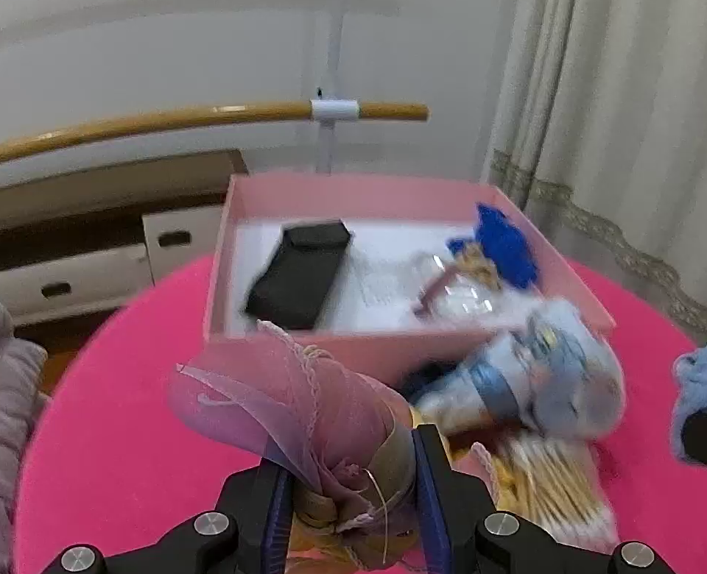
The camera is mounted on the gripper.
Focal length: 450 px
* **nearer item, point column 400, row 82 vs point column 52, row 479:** Point column 52, row 479.
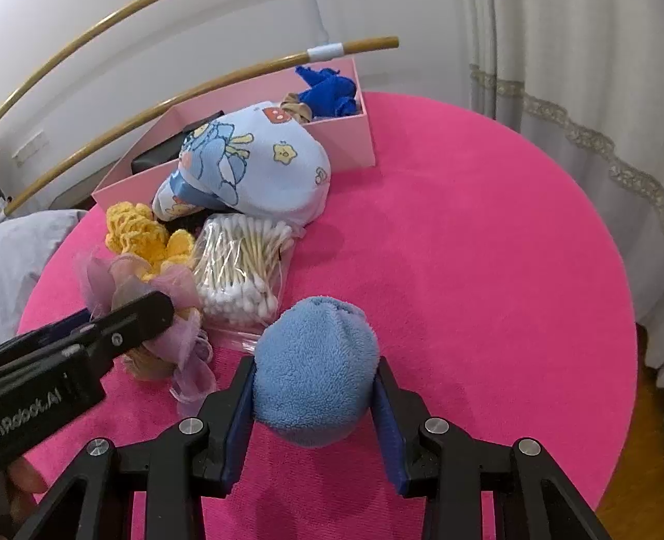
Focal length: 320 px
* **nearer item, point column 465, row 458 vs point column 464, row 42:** Point column 465, row 458.
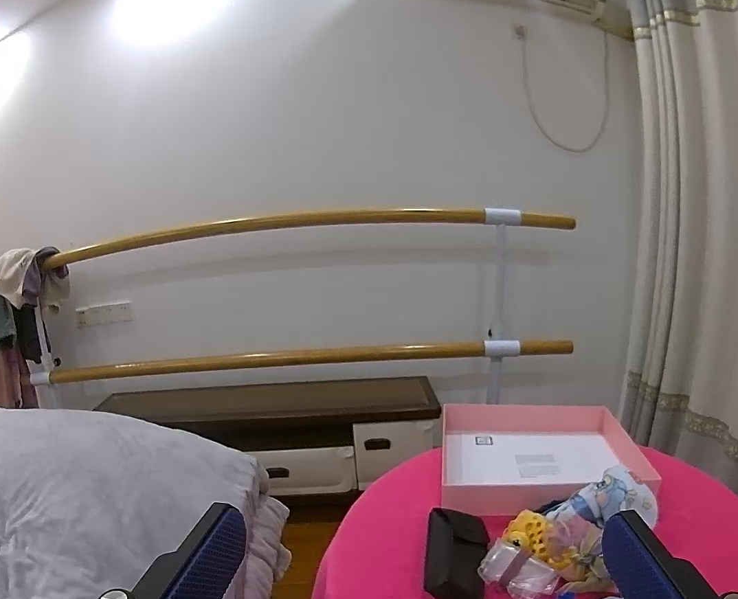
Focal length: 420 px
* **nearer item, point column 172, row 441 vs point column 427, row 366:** Point column 172, row 441.
